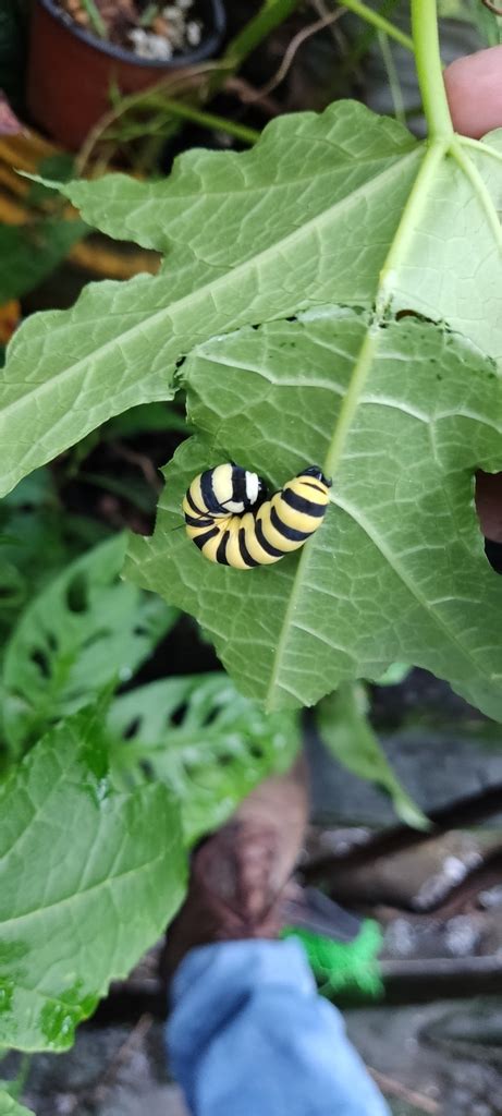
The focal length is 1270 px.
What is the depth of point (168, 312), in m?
0.38
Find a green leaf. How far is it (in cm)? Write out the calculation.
Location: (199, 743)
Edge pixels: (108, 718), (289, 765)
Size in the image = sqrt((289 - 108)^2 + (765 - 718)^2) = 187 px
True size ≈ 9.0 cm
Distance = focal length * true size / size in the image = 1270 * 9.0 / 187 = 61.1 cm
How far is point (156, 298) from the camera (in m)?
0.38
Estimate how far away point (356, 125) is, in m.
0.39
